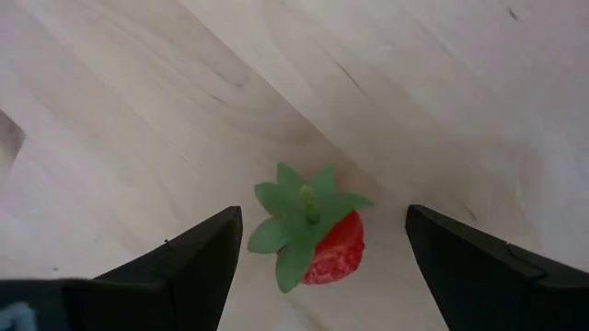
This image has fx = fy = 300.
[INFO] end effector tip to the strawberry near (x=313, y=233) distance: 0.021 m
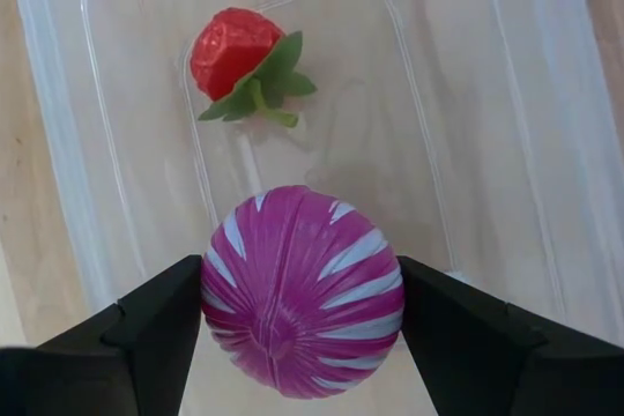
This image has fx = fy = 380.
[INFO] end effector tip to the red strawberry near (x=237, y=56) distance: 0.069 m
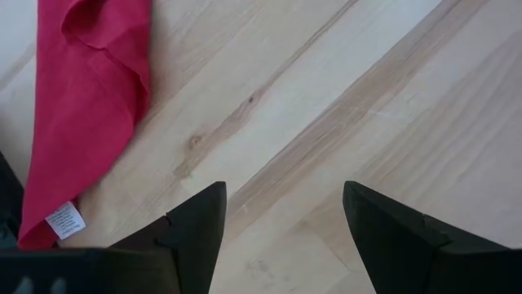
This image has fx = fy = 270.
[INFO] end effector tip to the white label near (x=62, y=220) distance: 0.229 m
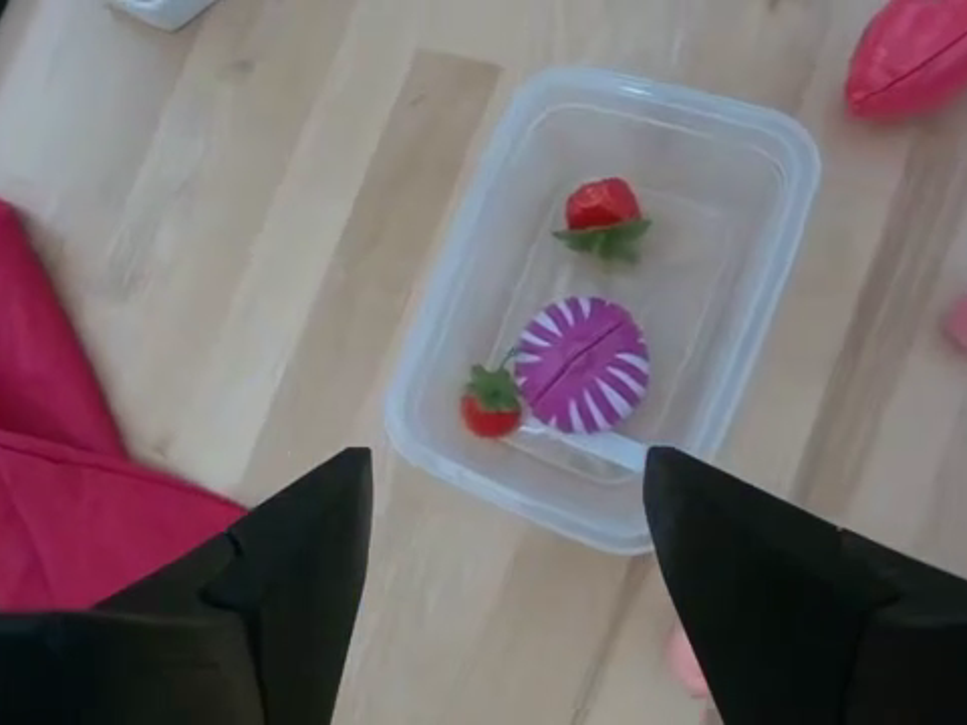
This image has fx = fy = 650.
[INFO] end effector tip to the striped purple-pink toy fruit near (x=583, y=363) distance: 0.146 m
